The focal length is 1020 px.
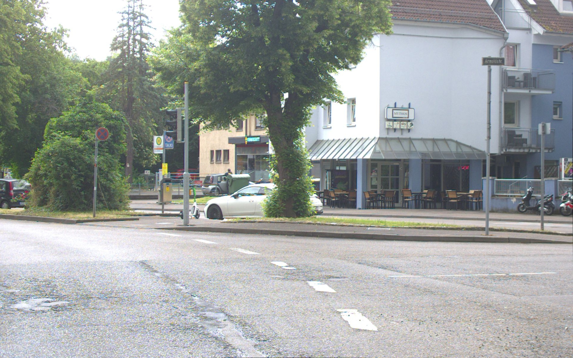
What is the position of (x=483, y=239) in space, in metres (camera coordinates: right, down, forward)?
(4.55, 1.46, 23.42)

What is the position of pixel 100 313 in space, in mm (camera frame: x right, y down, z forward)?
(-1984, 1477, 10992)

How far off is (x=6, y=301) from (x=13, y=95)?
5661 cm

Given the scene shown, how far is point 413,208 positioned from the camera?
4612cm

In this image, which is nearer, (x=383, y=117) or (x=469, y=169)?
(x=383, y=117)

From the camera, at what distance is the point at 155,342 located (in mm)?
9069

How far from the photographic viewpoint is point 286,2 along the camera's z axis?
1143 inches

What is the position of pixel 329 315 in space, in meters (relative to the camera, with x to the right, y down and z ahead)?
(0.48, 1.48, 10.88)

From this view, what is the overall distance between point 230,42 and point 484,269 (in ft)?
56.6

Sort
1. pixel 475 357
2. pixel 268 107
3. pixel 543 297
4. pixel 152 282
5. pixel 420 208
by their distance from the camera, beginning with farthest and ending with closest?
1. pixel 420 208
2. pixel 268 107
3. pixel 152 282
4. pixel 543 297
5. pixel 475 357

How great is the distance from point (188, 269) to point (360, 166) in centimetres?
3925

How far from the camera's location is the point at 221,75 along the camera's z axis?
2917cm

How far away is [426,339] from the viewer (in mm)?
9505

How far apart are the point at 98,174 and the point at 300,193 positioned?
8725 millimetres

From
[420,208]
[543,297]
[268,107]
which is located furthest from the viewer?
[420,208]

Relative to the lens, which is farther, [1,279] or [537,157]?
[537,157]

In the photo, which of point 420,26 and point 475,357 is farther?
point 420,26

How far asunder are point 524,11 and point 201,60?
89.3ft

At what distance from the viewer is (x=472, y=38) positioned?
161 feet

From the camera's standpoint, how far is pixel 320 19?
102 feet

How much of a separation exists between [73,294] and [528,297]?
5680 millimetres

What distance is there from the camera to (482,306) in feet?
38.7

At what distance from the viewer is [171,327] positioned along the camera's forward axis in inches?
389
